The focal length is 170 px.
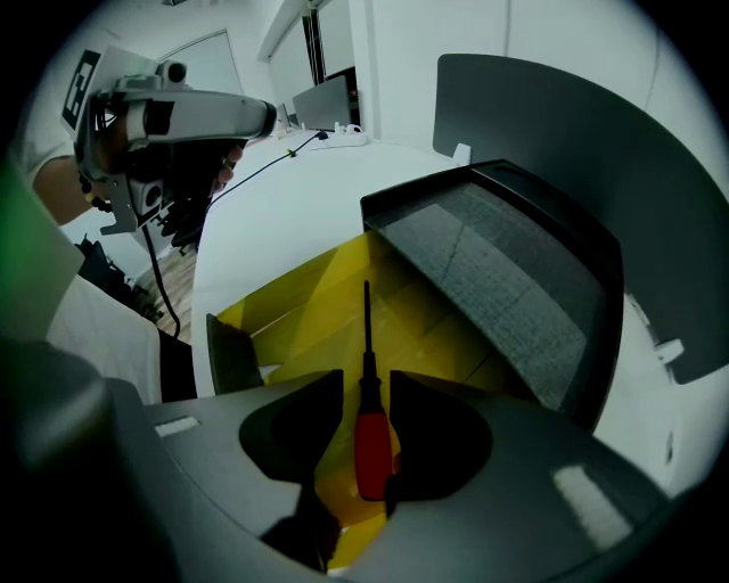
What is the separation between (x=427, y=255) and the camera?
11.2 cm

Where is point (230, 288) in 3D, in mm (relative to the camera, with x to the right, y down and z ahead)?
(-177, 0, 190)

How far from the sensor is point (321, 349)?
0.141 m

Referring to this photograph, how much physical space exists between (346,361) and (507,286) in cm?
13.0

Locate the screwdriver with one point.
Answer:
[371, 437]

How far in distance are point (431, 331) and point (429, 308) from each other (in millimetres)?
22

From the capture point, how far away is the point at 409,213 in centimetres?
13.8

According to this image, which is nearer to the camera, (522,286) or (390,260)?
(522,286)

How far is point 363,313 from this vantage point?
0.506 feet

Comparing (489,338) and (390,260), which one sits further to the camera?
(390,260)

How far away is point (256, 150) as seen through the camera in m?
0.726

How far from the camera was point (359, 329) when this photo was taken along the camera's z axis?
0.147 m

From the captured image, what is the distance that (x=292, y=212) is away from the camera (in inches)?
10.45

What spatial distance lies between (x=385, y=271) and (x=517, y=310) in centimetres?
11.9

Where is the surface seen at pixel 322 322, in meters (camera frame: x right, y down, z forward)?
(-0.040, 0.032, 0.153)

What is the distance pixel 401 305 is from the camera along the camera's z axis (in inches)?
6.05

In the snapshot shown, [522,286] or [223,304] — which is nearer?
[522,286]

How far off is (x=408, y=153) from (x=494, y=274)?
0.464 m
